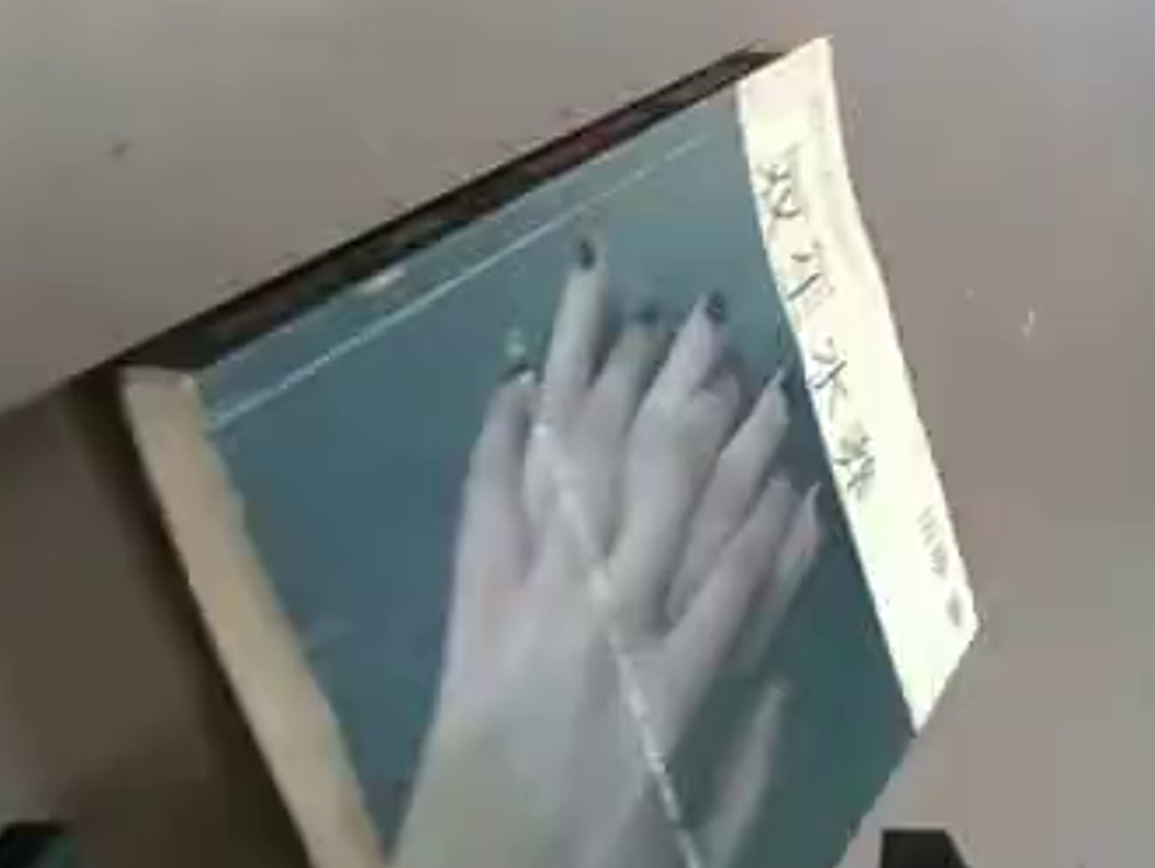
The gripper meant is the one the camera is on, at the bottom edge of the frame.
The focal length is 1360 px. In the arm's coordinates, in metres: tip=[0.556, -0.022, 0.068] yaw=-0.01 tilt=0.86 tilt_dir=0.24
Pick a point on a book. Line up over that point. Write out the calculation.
Book: at (547, 491)
Going straight down, the gripper lands at: (262, 792)
Error right in the picture: about 0.054 m
Error up in the picture: about 0.042 m
Picture right, in the arm's axes = (cos(yaw), sin(yaw)) = (cos(-0.01), sin(-0.01)) = (1.000, -0.010)
Picture up, in the arm's axes = (-sin(yaw), cos(yaw)) = (0.010, 1.000)
Move = error right * picture right + error up * picture up = 0.054 * (1.000, -0.010) + 0.042 * (0.010, 1.000) = (0.054, 0.041) m
Target = tip + move = (0.556, -0.022) + (0.054, 0.041) = (0.610, 0.019) m
Length of the move = sqrt(0.054^2 + 0.041^2) = 0.068 m
Lined up before moving (within 0.02 m)? 0.068 >= 0.02, so no
